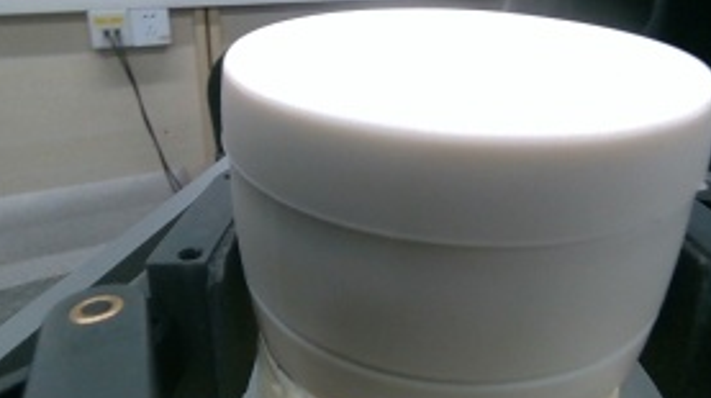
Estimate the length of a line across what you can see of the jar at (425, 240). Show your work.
True size ~ 5.3 cm
Edges: (239, 240), (681, 240)
Apparent size = 681 - 239 = 442 px
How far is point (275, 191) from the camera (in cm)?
6.0
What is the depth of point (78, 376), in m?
0.056
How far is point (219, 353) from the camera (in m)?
0.074
